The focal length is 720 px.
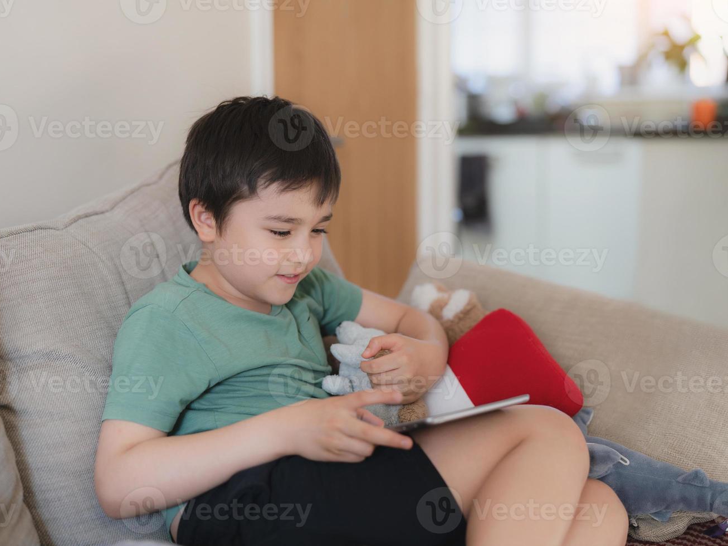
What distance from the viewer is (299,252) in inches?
38.8

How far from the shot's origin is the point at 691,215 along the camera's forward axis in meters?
3.04

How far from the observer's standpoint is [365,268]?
285cm

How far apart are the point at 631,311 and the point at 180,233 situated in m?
0.77

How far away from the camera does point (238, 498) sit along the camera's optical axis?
0.82 meters

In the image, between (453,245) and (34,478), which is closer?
(34,478)

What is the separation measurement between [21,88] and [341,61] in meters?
1.47

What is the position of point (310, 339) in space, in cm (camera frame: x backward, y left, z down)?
(-111, 8, 10)

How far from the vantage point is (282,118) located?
3.37 ft

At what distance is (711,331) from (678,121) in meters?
2.58

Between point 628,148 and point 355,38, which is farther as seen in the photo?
point 628,148

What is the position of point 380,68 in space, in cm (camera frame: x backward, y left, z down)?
(-278, -6, -78)

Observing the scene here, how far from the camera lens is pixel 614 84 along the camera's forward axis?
4055mm

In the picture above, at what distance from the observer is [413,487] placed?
85 cm

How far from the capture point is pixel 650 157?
3.27 meters

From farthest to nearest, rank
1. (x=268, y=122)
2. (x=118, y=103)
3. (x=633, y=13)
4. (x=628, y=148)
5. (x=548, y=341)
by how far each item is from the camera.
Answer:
(x=633, y=13)
(x=628, y=148)
(x=118, y=103)
(x=548, y=341)
(x=268, y=122)

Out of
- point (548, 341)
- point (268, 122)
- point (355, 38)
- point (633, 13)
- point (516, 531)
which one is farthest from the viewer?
point (633, 13)

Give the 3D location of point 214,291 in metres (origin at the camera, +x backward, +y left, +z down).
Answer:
(-1.03, 0.21, 0.03)

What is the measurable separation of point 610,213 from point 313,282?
2643mm

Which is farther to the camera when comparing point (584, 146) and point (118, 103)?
point (584, 146)

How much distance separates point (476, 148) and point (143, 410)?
368 centimetres

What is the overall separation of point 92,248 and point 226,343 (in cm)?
24

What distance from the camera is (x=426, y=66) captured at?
2.97 m
